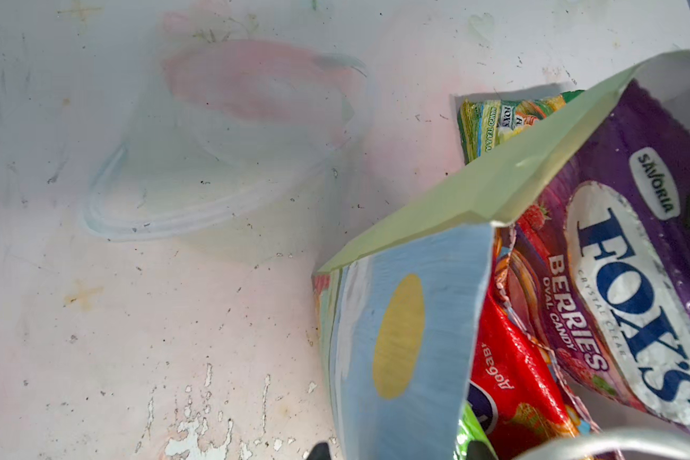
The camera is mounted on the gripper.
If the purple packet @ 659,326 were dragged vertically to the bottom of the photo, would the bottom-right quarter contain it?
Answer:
yes
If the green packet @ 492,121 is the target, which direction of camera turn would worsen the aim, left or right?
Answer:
left
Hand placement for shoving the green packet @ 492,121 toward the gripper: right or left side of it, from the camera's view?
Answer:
right
